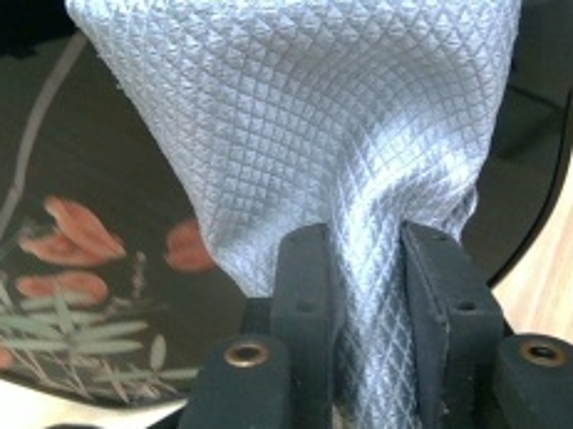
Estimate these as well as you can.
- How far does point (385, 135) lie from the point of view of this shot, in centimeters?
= 9.3
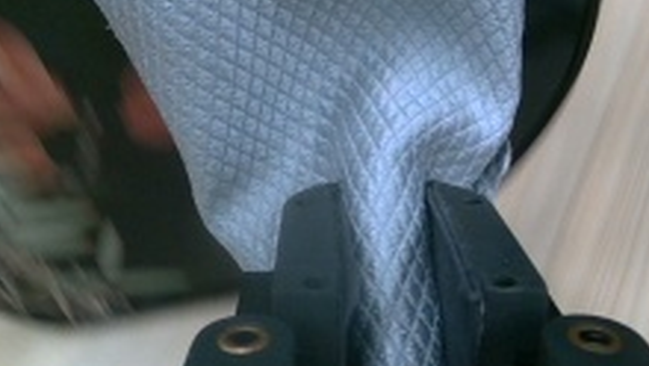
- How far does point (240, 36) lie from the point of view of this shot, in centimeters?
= 8.8
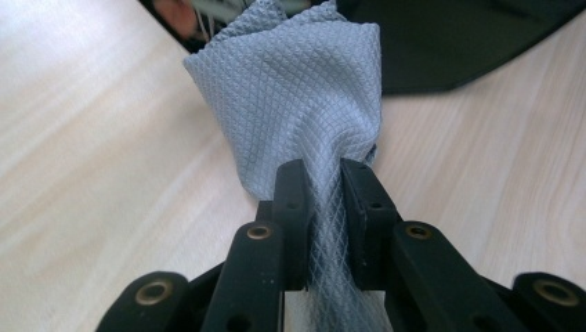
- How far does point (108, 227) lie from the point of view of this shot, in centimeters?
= 11.9
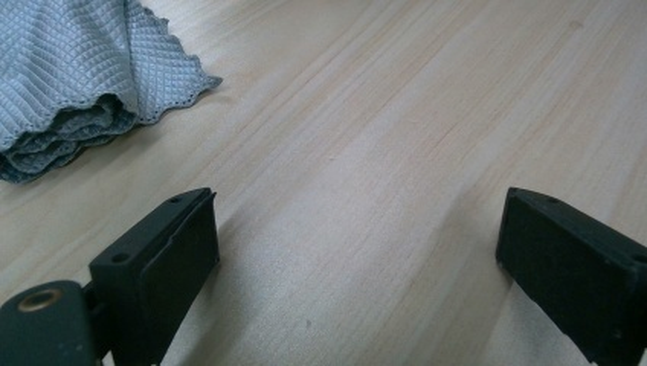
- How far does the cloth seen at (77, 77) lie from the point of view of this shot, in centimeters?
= 10.7
